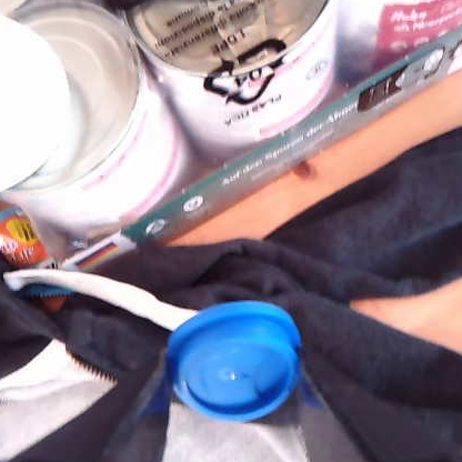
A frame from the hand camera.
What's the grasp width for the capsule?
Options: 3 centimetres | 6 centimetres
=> 3 centimetres
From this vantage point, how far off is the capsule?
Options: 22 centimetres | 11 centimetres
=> 11 centimetres
